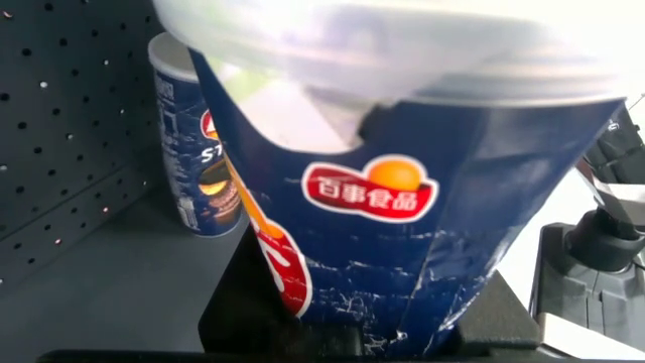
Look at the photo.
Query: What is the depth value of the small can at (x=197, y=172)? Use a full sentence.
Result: In this image, the depth of the small can at (x=197, y=172) is roughly 27.6cm.
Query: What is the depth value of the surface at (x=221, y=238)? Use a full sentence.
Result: In this image, the depth of the surface at (x=221, y=238) is roughly 34.4cm.
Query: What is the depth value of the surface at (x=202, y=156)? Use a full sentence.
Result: In this image, the depth of the surface at (x=202, y=156) is roughly 26.6cm.
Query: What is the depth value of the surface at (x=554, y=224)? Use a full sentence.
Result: In this image, the depth of the surface at (x=554, y=224) is roughly 53.1cm.
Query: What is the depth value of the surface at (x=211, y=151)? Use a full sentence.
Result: In this image, the depth of the surface at (x=211, y=151) is roughly 26.5cm.
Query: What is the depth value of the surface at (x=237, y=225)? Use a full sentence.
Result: In this image, the depth of the surface at (x=237, y=225) is roughly 35.8cm.
